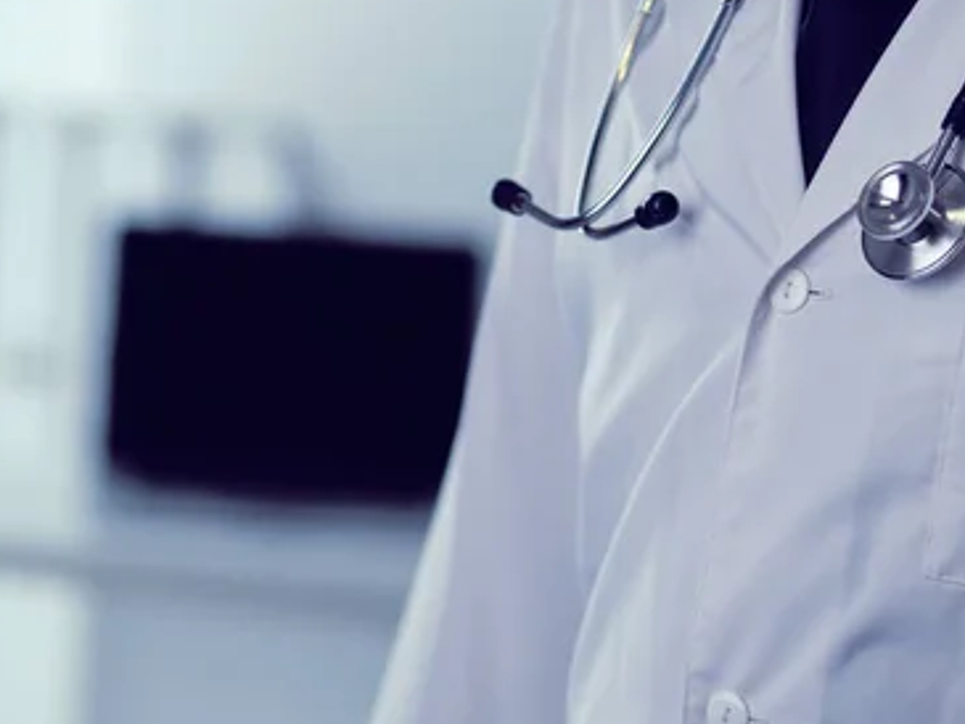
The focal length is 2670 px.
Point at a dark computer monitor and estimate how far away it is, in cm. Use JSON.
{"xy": [289, 363], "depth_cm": 330.3}
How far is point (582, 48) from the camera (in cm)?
184.2
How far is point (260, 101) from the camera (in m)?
3.556
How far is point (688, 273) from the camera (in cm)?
171.3
